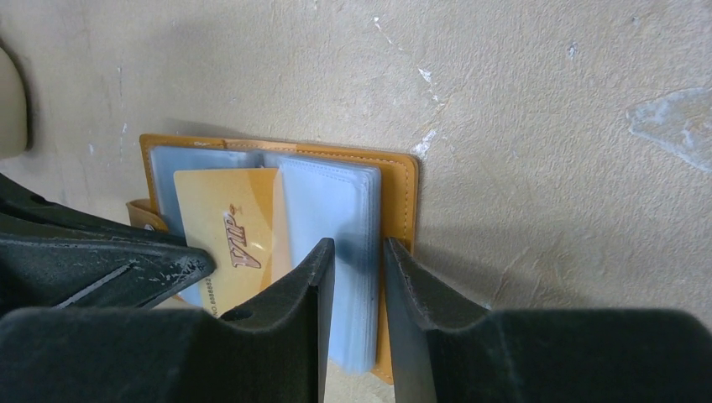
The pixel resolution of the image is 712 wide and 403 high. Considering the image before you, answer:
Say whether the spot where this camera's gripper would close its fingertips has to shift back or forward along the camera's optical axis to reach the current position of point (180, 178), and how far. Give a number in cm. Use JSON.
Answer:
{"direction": "forward", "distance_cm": 2.1}

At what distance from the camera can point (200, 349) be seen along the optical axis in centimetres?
3.5

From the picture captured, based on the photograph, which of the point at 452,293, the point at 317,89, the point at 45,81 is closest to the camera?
the point at 452,293

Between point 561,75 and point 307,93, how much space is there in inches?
3.83

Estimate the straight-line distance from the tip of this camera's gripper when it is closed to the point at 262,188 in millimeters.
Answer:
51

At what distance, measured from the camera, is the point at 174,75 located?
0.653 feet

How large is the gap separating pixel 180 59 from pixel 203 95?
0.96 inches

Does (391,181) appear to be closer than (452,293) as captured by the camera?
No

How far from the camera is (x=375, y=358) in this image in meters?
0.167

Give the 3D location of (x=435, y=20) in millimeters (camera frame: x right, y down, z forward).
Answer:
(25, -64, 123)

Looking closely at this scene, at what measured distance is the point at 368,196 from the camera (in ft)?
0.454

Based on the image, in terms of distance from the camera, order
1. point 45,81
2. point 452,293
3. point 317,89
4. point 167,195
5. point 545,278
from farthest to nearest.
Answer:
point 45,81
point 167,195
point 317,89
point 545,278
point 452,293

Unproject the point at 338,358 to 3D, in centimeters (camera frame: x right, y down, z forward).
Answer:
(-1.1, 6.9, 16.8)

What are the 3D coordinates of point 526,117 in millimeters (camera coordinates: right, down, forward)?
(53, -29, 117)

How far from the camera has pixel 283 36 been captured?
157mm

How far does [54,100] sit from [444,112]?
1.014 ft

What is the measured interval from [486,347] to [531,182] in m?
0.096

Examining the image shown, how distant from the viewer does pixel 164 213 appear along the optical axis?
7.85 inches

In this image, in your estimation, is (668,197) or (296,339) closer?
(296,339)

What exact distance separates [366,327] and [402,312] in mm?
77

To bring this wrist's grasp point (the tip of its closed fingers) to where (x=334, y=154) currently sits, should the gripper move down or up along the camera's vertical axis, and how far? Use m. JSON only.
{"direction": "up", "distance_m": 0.038}

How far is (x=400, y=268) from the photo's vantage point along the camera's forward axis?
106 mm

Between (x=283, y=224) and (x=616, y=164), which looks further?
(x=283, y=224)

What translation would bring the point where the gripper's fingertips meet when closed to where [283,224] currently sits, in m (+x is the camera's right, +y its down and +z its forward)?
(-0.035, -0.008, 0.017)

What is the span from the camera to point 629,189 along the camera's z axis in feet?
0.353

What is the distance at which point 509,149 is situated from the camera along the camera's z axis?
0.400 ft

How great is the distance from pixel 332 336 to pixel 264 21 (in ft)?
0.473
